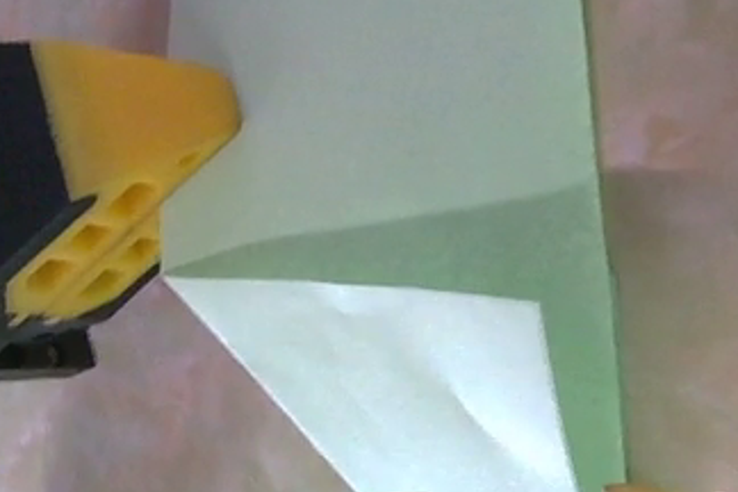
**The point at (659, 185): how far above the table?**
0 millimetres.

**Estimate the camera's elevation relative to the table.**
129 millimetres.

